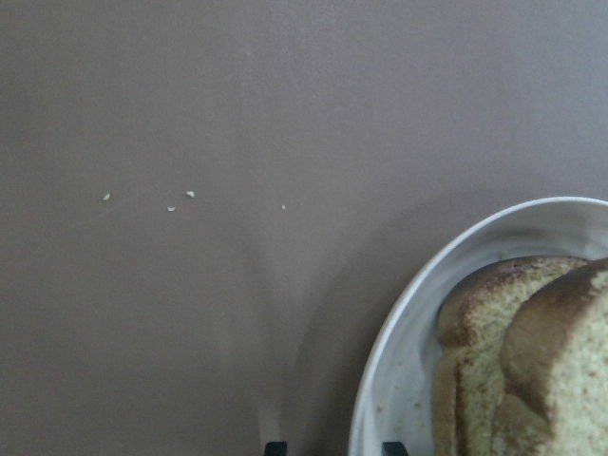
Input: Tell me how far into the scene point (204, 54) sits, measured from the camera.
Output: 0.168 m
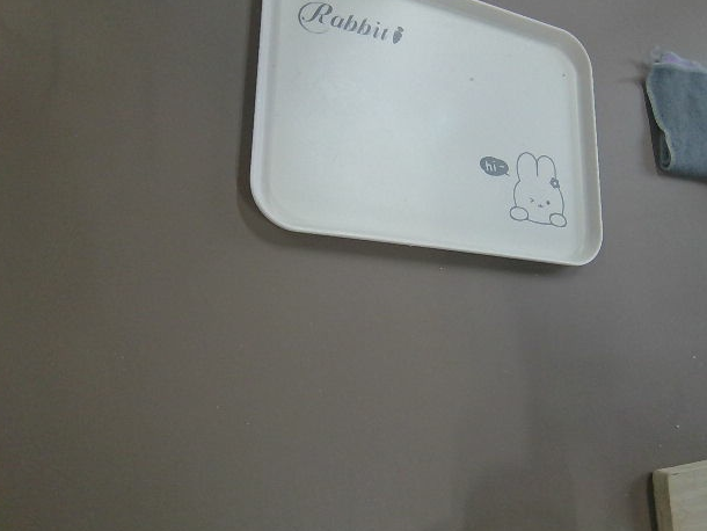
Input: Tell me how far into the scene point (371, 89) sits, measured from the camera.
Output: 0.417 m
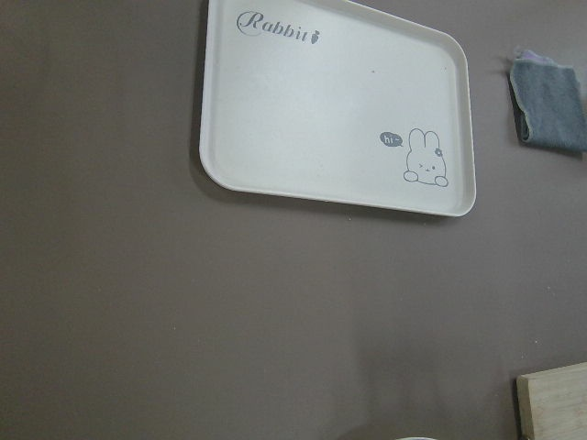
Input: Tell me how far into the scene point (376, 392) sits, measured from the camera.
Output: 0.399 m
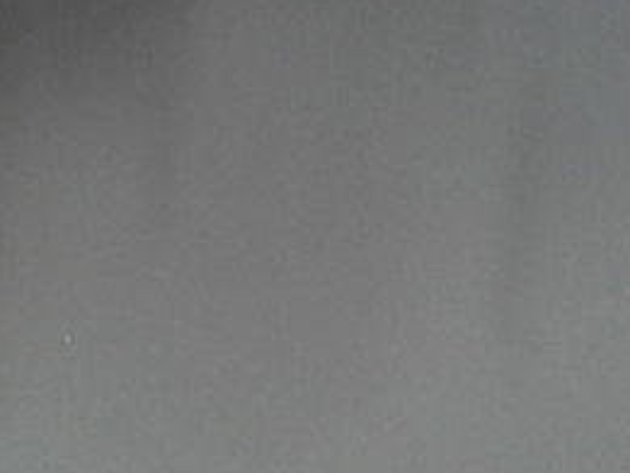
Input: Tell me how far into the scene point (182, 32) sits, measured from the camera.
Output: 0.303 m
